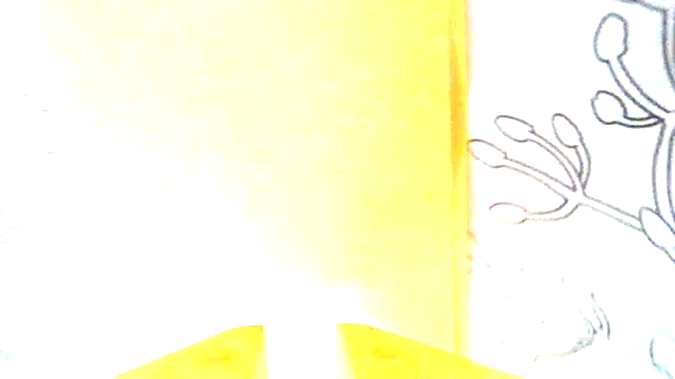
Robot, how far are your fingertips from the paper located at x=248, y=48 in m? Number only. 0.052
